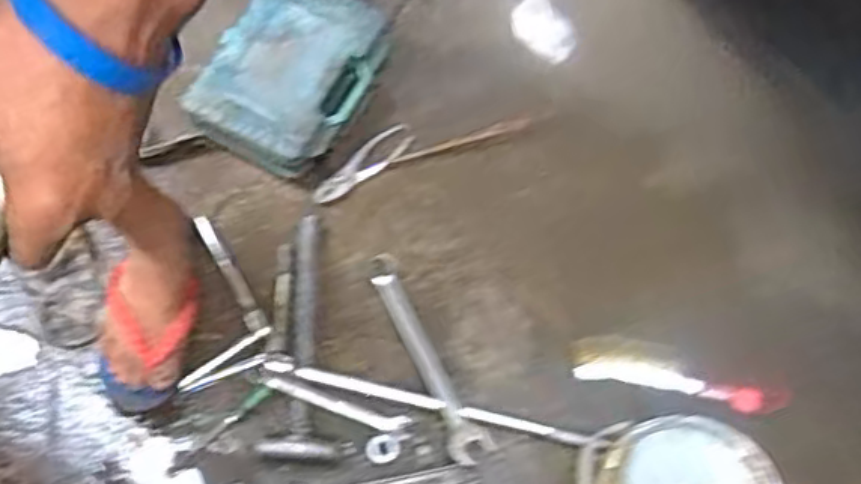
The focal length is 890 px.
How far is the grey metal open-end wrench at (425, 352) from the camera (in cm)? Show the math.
Edges: (371, 270), (478, 462)
Physical span across the line of sight ≈ 25.7 cm
Span in pixels = sqrt((478 - 371)^2 + (462 - 270)^2) = 220 px
Depth = focal length * physical span / span in pixels = 890 * 25.7 / 220 = 104.0 cm
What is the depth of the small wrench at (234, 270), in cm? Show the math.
Edges: (203, 215), (266, 333)
Physical span across the line of sight ≈ 16.2 cm
Span in pixels = sqrt((266 - 203)^2 + (333 - 215)^2) = 134 px
Depth = focal length * physical span / span in pixels = 890 * 16.2 / 134 = 107.6 cm
